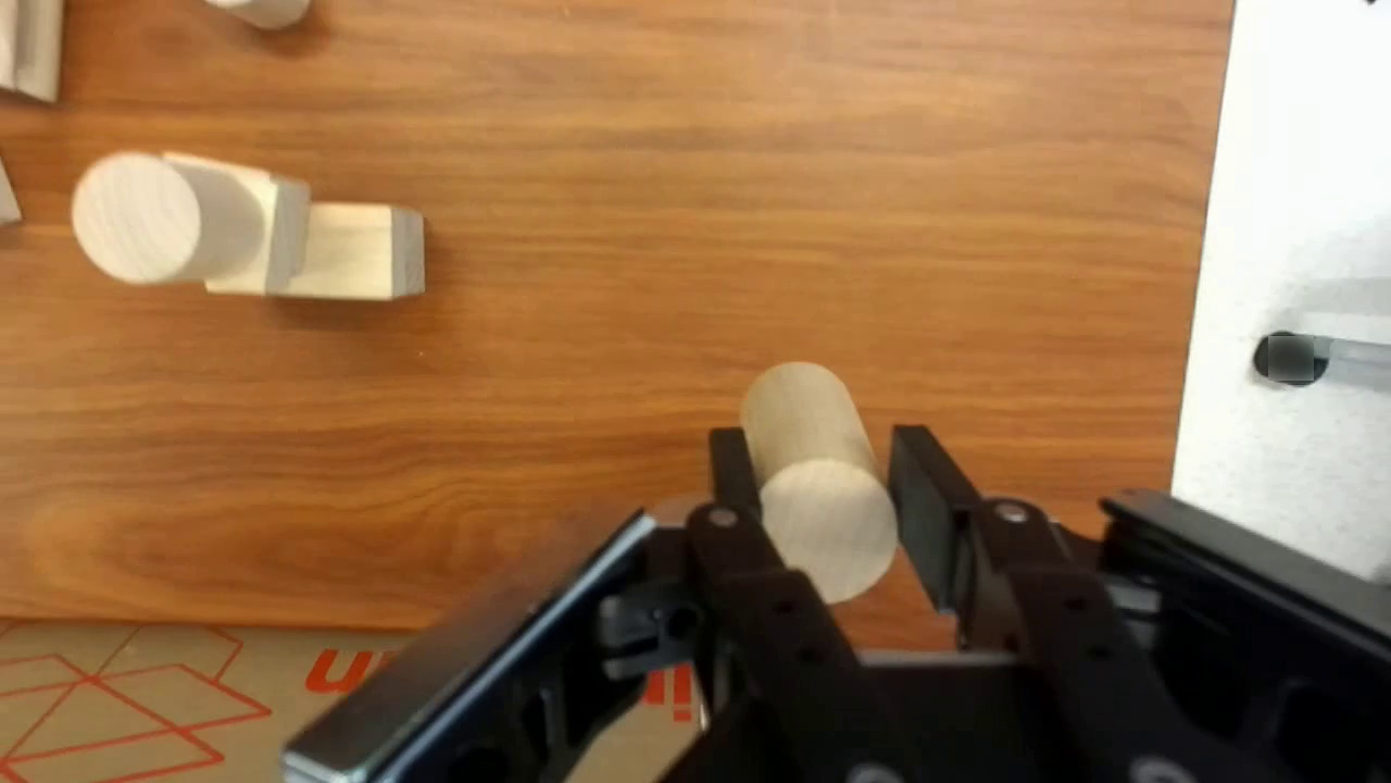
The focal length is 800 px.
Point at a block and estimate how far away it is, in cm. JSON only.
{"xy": [364, 248], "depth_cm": 25.8}
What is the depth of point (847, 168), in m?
0.297
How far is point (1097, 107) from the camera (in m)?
0.294
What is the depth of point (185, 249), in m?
0.185
